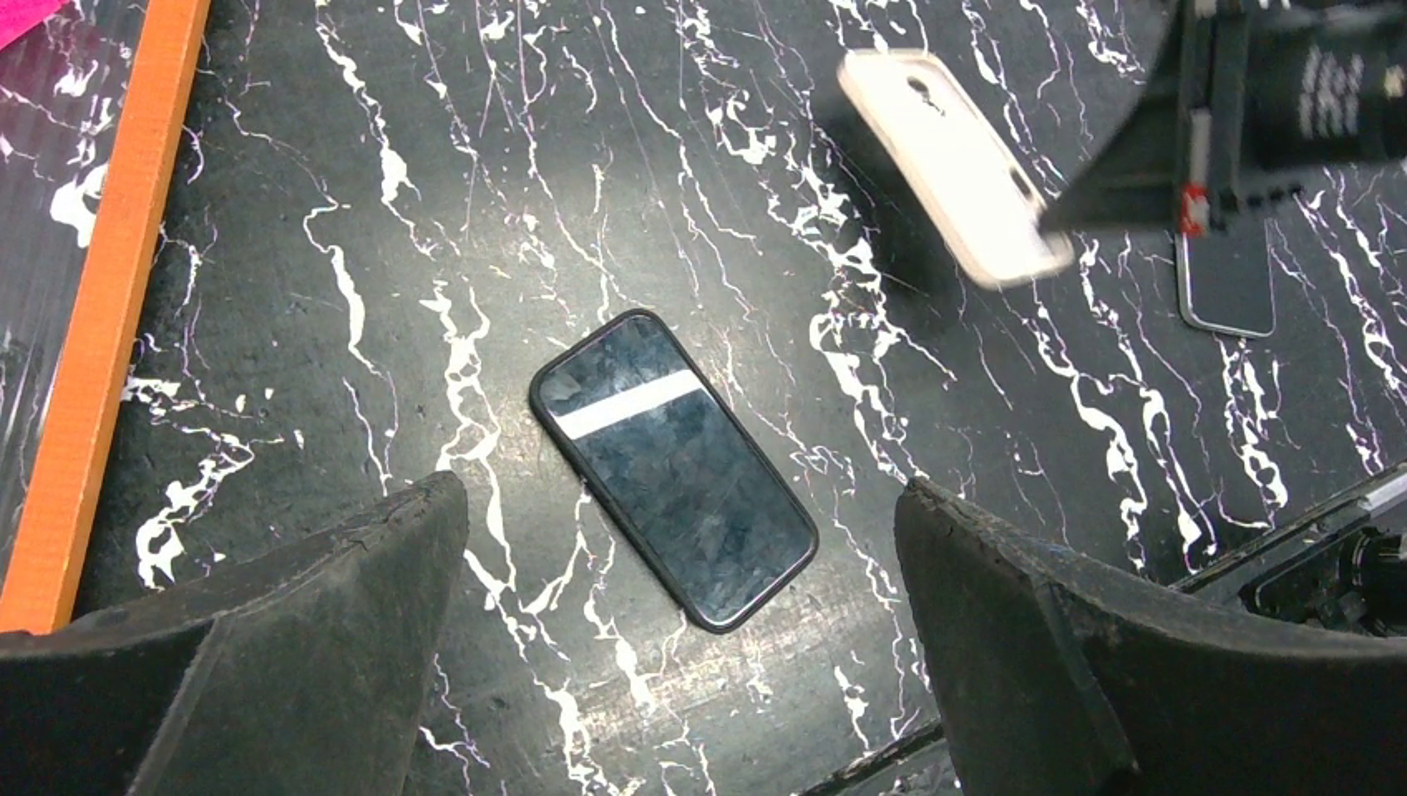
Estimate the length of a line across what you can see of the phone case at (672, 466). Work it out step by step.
Real size ≈ 15.2 cm
Edge pixels: (577, 342), (772, 596)
Apparent size = √((772 − 577)² + (596 − 342)²) = 320 px
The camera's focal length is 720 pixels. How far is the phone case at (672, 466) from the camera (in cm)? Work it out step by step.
Depth = focal length × real size ÷ apparent size = 720 × 15.2 ÷ 320 = 34.2 cm
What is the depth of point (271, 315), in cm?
31.8
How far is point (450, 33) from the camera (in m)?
0.368
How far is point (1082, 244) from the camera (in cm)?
45.1
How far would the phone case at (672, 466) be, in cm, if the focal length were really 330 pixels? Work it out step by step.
Depth = focal length × real size ÷ apparent size = 330 × 15.2 ÷ 320 = 15.7 cm
